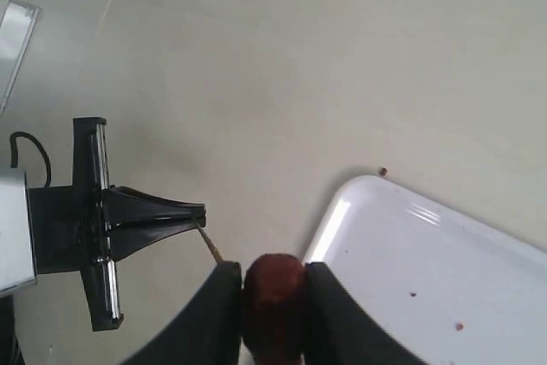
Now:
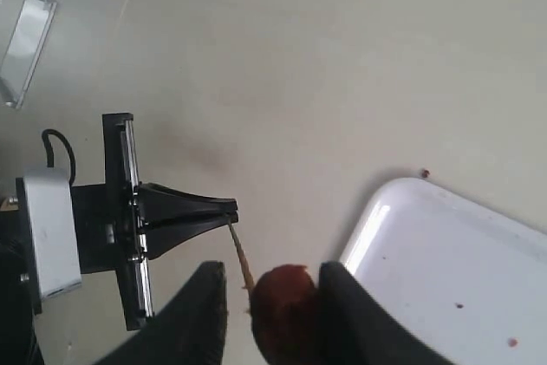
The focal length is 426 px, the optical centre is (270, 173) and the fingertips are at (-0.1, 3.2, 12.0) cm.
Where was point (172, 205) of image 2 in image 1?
[139, 209]
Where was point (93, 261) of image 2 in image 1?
[54, 261]
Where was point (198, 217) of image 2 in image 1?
[167, 220]
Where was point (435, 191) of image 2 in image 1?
[392, 187]
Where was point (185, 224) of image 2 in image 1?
[152, 227]
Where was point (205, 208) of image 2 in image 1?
[174, 212]
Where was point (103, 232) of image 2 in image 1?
[67, 234]
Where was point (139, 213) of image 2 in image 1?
[104, 216]
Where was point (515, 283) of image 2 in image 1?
[460, 271]
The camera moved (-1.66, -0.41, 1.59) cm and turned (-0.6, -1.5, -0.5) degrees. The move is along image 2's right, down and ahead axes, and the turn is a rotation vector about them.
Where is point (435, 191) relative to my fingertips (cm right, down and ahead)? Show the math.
Match in image 1: (392, 187)
Lens distortion: small
Corrected for the turn = (392, 187) rotated by (0.6, 1.5, 0.5) degrees = (404, 184)
Parallax in x = 404 - 435 = -31 px
Pixels from centre = 404 - 270 = 134 px
Depth = (focal length × move right - pixels from centre × move ahead) / parallax = (426 × (-1.66) - 134 × 1.59) / (-31) = (-707.16 - 213.06) / (-31) = -920.22 / (-31) = 29.7 cm
Right of the camera = (x - centre x) × depth / focal length = (435 - 270) × 29.7 / 426 = 11.5 cm
Down from the camera = (y - centre y) × depth / focal length = (191 - 173) × 29.7 / 426 = 1.3 cm
From the fingertips = (right, down, depth) - fingertips = (11.5, 1.3, 29.7) - (-0.1, 3.2, 12.0) = (11.6, -1.9, 17.7) cm
Between the fingers? no
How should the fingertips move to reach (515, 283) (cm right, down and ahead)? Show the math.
Match in image 1: (460, 271)
Lens distortion: small
Corrected for the turn = (460, 271) rotated by (0.6, 1.5, 0.5) degrees = (472, 269)
Parallax in x = 472 - 515 = -43 px
Pixels from centre = 472 - 270 = 202 px
Depth = (focal length × move right - pixels from centre × move ahead) / parallax = (426 × (-1.66) - 202 × 1.59) / (-43) = (-707.16 - 321.18) / (-43) = -1028.34 / (-43) = 23.9 cm
Right of the camera ≈ 13.5 cm
Down from the camera ≈ 6.1 cm
From the fingertips = (right, down, depth) - fingertips = (13.5, 6.1, 23.9) - (-0.1, 3.2, 12.0) = (13.6, 2.9, 11.9) cm
Between the fingers? no
